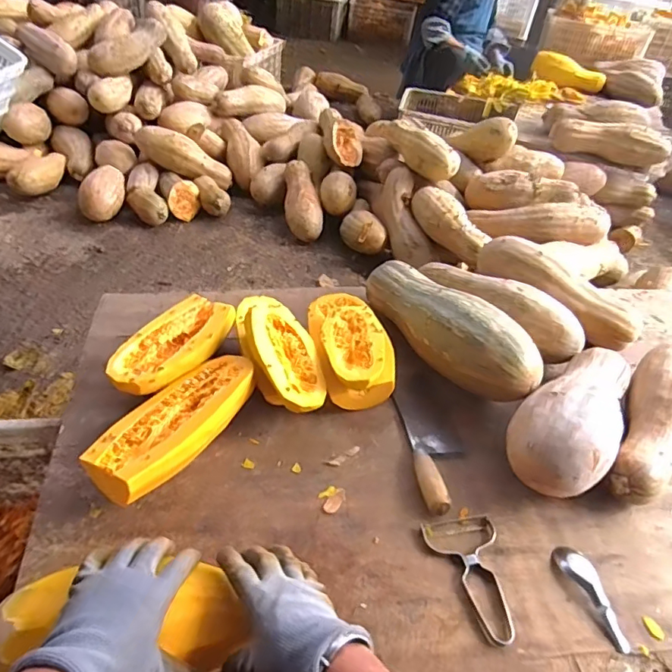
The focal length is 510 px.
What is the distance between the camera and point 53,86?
2064 mm

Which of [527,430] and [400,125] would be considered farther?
[400,125]

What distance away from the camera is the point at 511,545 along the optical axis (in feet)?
2.055

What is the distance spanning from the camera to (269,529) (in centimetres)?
62.7

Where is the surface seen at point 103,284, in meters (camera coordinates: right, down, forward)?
(-0.670, -0.150, 1.461)

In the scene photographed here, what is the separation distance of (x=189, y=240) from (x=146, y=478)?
48.75 inches

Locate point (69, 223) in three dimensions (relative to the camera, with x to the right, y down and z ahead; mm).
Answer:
(-909, -384, 1729)

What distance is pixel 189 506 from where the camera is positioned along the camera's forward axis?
0.642 metres

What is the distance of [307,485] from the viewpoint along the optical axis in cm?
67.7

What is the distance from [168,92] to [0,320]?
4.316ft

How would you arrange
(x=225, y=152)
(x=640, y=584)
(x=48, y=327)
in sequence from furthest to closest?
(x=225, y=152) → (x=48, y=327) → (x=640, y=584)

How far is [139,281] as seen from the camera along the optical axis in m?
1.501

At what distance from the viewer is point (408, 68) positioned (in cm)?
259.4

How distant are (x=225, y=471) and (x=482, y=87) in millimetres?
2334

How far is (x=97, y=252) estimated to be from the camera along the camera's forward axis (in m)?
1.590

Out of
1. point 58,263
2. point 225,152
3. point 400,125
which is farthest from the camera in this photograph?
point 225,152

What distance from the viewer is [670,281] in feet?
4.550

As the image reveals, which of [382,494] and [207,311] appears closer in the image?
[382,494]

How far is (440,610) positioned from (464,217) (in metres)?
1.141

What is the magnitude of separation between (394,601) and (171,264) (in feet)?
4.159

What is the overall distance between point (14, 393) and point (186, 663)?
0.924 meters

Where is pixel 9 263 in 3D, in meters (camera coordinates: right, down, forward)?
(-0.979, -0.217, 1.520)

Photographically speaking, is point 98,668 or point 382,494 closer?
point 98,668
